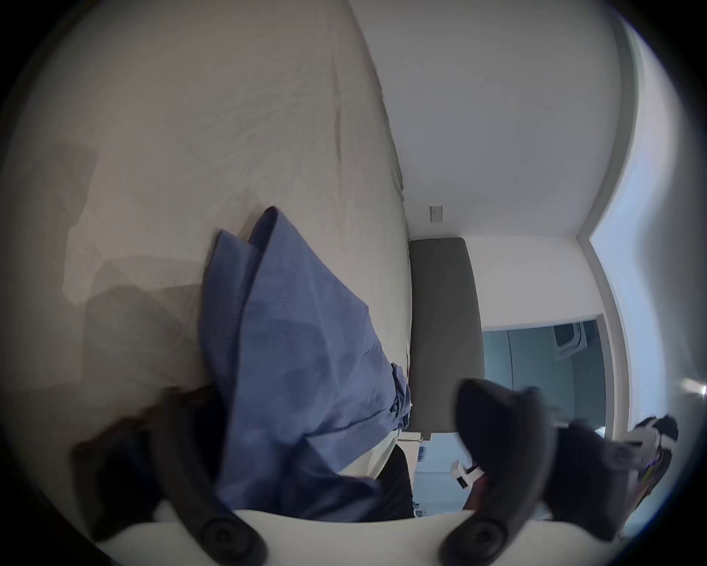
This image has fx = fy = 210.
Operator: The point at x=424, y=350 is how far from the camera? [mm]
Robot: 1239 mm
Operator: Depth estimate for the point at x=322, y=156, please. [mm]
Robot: 188 mm
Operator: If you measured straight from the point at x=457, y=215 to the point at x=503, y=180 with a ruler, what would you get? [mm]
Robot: 475 mm
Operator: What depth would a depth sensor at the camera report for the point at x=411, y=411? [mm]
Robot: 1058 mm
